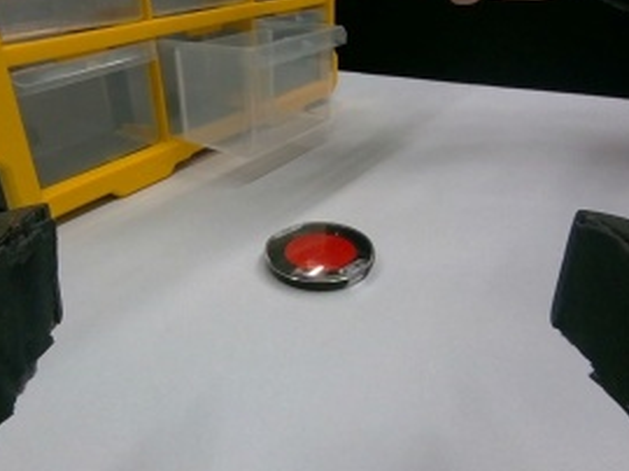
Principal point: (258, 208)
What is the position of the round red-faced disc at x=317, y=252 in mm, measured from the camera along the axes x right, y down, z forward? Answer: 33, 25, 285
